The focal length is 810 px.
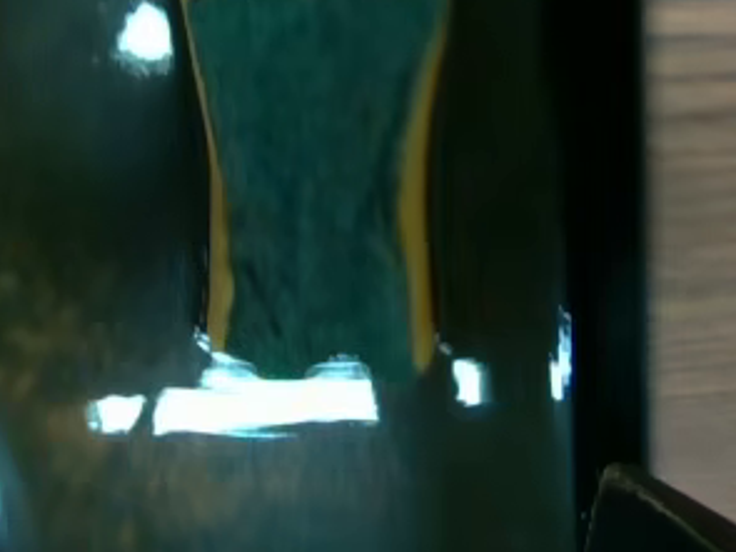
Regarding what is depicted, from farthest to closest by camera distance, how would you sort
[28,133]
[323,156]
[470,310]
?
[470,310]
[28,133]
[323,156]

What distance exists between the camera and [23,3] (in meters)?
0.17

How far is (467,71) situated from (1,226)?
0.12 meters

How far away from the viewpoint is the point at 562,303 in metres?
0.21

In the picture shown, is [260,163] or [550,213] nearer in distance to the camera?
[260,163]

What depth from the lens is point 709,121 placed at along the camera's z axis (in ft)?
0.65

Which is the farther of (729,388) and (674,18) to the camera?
(729,388)

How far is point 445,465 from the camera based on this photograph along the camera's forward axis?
0.23 meters

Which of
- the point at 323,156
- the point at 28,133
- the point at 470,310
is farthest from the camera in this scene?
the point at 470,310

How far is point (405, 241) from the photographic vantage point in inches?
7.04

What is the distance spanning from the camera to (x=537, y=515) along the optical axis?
0.797 feet

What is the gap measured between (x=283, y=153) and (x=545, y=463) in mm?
121

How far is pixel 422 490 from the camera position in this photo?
23.8 cm

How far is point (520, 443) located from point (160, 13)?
14.7cm

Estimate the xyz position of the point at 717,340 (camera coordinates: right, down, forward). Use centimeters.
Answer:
(8.8, 1.6, 22.6)

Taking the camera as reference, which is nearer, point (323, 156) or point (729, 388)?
point (323, 156)

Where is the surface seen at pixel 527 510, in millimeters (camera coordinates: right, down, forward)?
(43, 65, 242)

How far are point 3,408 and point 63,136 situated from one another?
84 millimetres

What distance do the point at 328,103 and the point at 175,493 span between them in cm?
13.2

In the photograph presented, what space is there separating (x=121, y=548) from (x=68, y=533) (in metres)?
0.02

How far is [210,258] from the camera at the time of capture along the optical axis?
18.1 centimetres

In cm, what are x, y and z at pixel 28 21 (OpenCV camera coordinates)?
(-7.9, -5.9, 17.4)

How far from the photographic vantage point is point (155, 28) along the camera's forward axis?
0.18 metres
